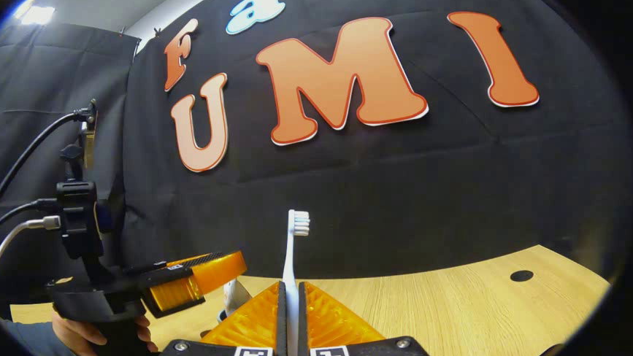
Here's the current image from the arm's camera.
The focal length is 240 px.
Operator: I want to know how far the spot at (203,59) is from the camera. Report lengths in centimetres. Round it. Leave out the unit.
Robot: 64
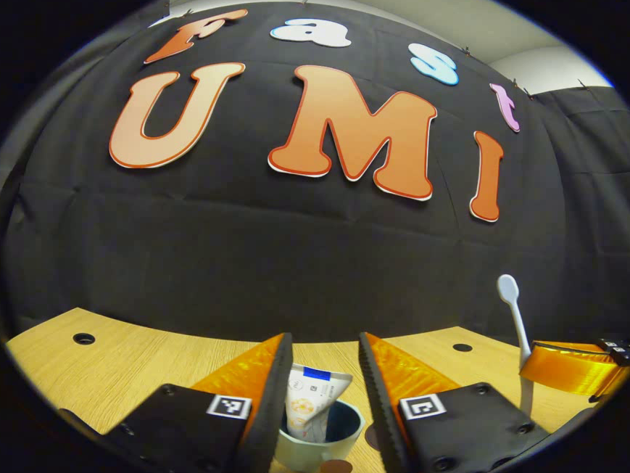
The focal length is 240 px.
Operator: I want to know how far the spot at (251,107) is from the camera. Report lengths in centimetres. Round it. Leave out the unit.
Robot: 40
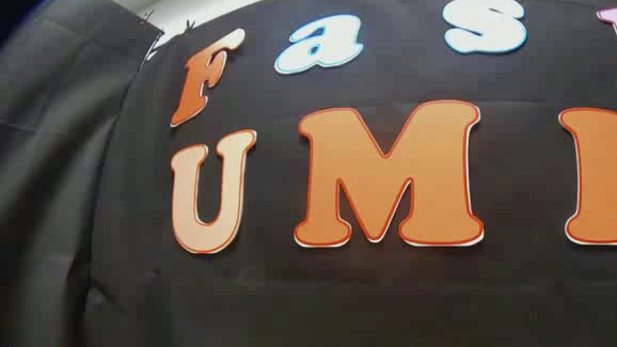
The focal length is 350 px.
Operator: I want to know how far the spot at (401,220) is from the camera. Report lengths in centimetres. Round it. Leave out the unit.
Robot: 58
